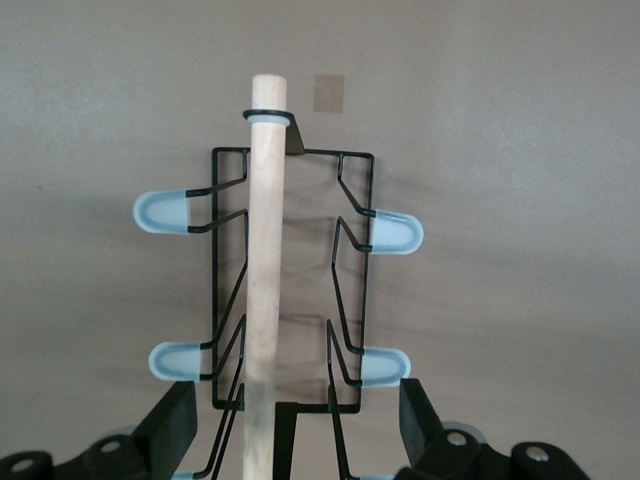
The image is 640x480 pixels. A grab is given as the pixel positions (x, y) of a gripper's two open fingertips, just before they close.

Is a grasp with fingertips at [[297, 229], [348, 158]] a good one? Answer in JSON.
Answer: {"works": false, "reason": "misses"}

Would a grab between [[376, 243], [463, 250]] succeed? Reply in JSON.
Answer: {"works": false, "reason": "finger_hits_object"}

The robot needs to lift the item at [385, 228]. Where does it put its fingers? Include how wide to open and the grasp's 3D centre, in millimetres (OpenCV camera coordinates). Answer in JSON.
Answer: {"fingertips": [[362, 266], [406, 192]], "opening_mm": 47, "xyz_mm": [34, -8, 214]}

